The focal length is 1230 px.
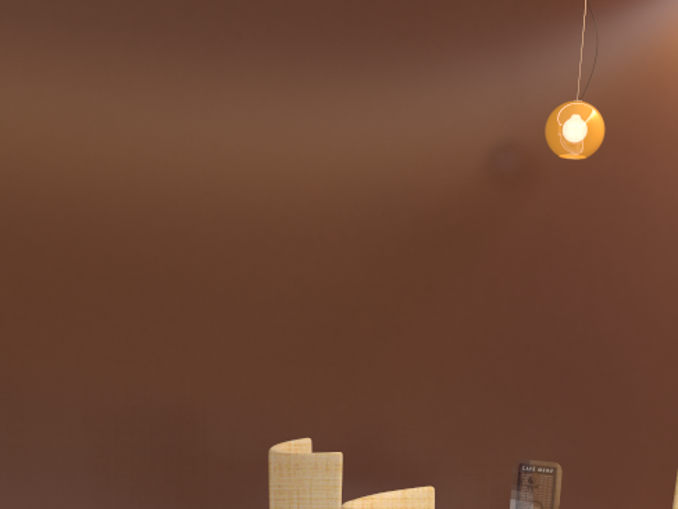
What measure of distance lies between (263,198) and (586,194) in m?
1.82

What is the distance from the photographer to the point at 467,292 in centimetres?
672

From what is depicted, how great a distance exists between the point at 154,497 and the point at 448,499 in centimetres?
159

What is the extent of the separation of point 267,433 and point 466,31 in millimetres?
2432

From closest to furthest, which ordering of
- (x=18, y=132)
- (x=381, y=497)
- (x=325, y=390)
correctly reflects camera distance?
(x=381, y=497), (x=18, y=132), (x=325, y=390)

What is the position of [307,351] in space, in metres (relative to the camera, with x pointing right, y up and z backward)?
(-0.17, -0.51, -6.49)

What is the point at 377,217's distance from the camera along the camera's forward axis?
664 centimetres

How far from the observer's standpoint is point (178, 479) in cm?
624

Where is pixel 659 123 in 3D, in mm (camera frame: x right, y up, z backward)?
(1793, 731, -6966)

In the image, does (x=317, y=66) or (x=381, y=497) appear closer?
(x=381, y=497)

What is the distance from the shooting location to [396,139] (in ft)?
22.0

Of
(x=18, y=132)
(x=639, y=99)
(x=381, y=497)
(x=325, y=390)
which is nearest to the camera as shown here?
(x=381, y=497)

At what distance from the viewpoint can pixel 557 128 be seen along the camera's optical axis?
621 centimetres

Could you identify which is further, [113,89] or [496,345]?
[496,345]

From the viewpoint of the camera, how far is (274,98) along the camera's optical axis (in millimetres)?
6519

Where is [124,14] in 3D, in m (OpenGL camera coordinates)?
(-1.08, 1.20, -6.26)

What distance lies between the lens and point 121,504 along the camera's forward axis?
6.13m

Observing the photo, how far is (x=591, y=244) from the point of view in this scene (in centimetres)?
686

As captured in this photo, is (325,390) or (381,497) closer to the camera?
(381,497)

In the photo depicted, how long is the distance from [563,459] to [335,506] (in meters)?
2.42

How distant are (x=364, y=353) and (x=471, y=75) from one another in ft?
5.35

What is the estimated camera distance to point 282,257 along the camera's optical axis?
6.49m

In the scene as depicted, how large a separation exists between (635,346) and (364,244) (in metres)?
1.64
